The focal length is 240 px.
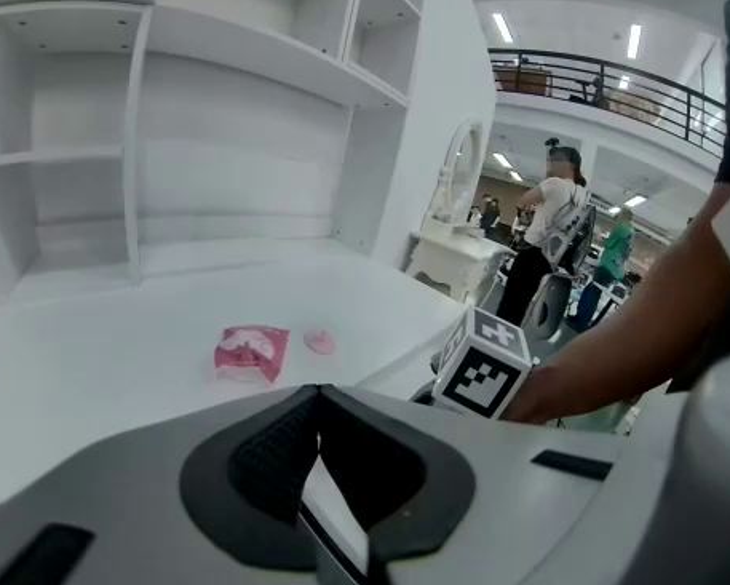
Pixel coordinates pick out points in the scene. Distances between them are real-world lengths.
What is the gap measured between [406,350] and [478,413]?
22.6cm

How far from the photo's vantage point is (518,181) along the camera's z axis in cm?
422.3

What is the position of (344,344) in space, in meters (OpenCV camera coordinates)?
(-0.033, 0.087, 0.400)

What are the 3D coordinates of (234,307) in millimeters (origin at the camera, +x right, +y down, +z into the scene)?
(-230, 31, 388)

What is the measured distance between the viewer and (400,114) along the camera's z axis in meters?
0.66

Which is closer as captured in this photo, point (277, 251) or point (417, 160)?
point (277, 251)

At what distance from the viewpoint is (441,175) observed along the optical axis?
1.50 m

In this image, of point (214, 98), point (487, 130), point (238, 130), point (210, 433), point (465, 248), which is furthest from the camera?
point (487, 130)

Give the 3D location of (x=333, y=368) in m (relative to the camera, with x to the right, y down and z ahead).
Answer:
(-0.044, 0.110, 0.343)

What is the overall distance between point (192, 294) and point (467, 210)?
2.20 meters

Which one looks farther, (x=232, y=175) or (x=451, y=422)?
(x=232, y=175)

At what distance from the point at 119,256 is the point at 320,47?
71.9 centimetres

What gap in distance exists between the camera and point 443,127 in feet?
4.18

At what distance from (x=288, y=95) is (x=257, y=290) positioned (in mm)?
607

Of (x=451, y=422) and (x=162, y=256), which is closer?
(x=451, y=422)

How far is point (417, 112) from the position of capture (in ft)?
3.42

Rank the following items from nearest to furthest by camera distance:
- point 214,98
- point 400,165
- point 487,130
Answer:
point 214,98
point 400,165
point 487,130

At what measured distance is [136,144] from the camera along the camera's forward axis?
13.92 inches

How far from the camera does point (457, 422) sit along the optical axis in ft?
0.24

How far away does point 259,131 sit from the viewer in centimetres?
57.0

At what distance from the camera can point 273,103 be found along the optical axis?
0.55m

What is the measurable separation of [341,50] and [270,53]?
0.532 ft

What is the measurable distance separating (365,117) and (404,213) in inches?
27.27
